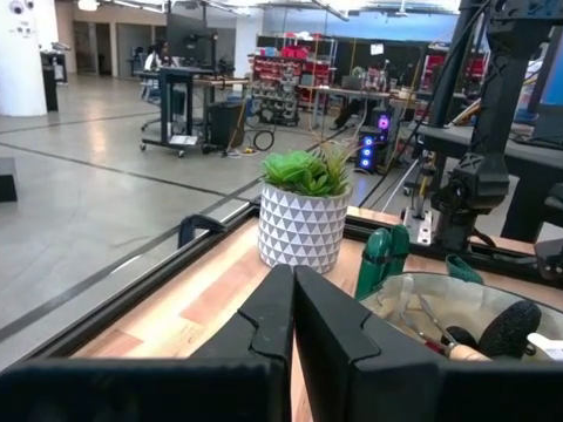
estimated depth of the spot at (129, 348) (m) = 0.39
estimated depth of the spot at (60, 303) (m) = 1.72
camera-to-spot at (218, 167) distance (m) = 3.96
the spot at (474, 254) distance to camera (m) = 0.66
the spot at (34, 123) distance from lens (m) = 4.93
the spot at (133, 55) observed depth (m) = 5.87
